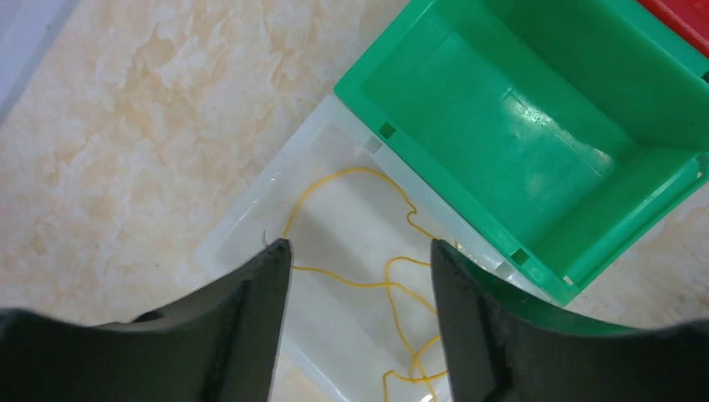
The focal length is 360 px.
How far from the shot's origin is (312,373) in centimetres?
19.6

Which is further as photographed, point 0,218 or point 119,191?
point 0,218

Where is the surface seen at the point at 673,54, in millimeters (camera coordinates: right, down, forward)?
(137, -64, 156)

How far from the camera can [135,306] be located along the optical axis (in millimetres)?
304

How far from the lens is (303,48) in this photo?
263 mm

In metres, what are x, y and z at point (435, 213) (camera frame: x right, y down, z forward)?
(0.037, 0.006, 0.180)

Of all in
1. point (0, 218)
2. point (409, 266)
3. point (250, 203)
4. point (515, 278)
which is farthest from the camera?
point (0, 218)

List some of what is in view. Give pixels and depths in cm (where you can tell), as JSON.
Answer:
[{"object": "clear bin", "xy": [245, 225]}, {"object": "green bin", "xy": [502, 110], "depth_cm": 24.2}]

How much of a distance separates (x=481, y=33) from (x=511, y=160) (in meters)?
0.087

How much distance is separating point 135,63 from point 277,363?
0.266 meters

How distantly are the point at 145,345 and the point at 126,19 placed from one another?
33.0 centimetres

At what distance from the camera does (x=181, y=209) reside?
0.949 feet

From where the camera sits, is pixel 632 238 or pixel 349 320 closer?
pixel 632 238

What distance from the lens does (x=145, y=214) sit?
0.968 feet

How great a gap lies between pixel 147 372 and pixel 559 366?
59mm

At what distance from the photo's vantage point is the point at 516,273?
0.175 meters

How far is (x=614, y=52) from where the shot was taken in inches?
6.98

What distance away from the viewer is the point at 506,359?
0.217 feet
